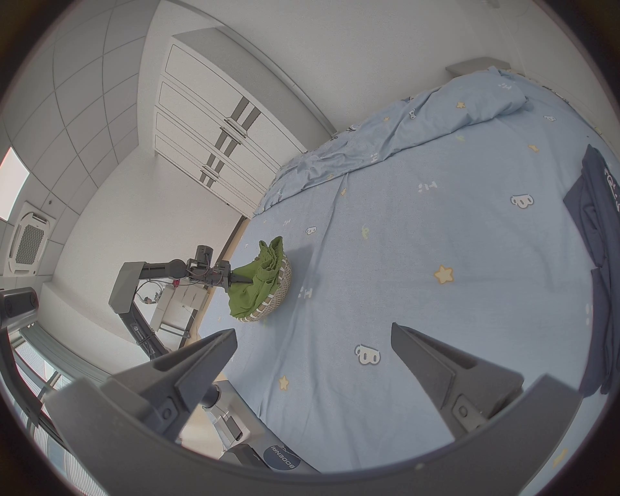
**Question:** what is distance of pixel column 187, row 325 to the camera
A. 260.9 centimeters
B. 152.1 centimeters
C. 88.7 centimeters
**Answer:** A. 260.9 centimeters

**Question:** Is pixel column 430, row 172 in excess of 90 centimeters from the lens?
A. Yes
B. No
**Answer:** B. No

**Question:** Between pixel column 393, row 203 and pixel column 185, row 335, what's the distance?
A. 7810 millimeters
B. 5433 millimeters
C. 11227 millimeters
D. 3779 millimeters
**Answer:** D. 3779 millimeters

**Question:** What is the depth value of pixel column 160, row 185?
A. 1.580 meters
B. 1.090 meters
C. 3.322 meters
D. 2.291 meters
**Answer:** D. 2.291 meters

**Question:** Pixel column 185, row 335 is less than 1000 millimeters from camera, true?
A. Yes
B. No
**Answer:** B. No

